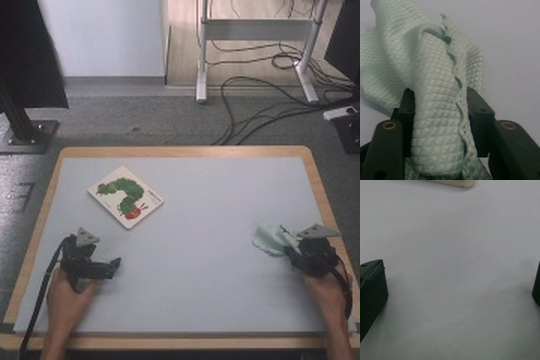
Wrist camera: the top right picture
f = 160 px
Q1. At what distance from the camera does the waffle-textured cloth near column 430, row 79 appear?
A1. about 8.1 centimetres

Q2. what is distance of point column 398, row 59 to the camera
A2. about 9.7 centimetres

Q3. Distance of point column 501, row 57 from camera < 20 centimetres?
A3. yes

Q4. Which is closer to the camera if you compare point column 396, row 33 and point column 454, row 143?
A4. point column 454, row 143

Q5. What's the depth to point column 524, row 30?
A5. about 17.6 centimetres

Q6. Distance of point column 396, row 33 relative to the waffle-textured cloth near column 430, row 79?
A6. about 5.2 centimetres

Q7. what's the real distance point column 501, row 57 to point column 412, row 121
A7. about 11.1 centimetres

